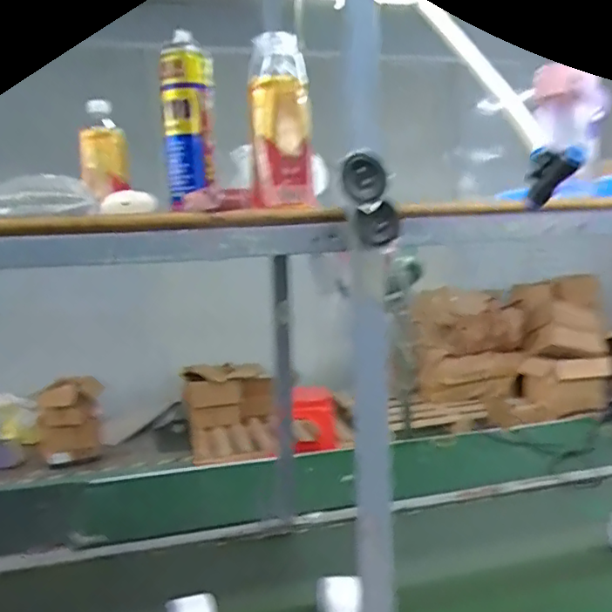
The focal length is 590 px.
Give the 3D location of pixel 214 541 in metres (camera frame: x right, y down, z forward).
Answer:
(-0.178, 0.460, 1.147)

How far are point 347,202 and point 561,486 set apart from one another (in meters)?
0.96

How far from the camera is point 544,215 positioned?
0.72m

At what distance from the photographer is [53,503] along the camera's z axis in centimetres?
145.7

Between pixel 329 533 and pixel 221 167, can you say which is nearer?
pixel 221 167

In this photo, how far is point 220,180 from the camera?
0.79 m

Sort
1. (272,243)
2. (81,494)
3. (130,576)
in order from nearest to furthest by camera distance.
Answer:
(272,243)
(130,576)
(81,494)

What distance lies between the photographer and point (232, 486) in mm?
1493

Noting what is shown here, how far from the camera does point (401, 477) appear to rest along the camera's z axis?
6.072ft

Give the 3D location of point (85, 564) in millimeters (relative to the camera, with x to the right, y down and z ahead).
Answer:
(-402, 471, 1069)

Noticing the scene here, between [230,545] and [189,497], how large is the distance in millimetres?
363

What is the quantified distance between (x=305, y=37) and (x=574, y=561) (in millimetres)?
1170

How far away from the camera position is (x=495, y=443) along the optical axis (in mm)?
1581

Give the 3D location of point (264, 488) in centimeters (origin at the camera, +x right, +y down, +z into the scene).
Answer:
(-10.5, 46.5, 149.5)

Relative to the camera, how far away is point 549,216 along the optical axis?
0.73 metres

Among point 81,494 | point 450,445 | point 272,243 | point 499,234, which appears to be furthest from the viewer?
point 450,445

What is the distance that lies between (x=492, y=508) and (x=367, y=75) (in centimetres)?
96.0

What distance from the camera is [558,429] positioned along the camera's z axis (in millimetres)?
1680

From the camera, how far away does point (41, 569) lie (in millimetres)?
1056

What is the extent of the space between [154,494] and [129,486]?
6.7 cm

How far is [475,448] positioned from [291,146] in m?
1.18

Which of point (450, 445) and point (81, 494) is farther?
point (450, 445)

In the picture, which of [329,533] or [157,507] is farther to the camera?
[157,507]
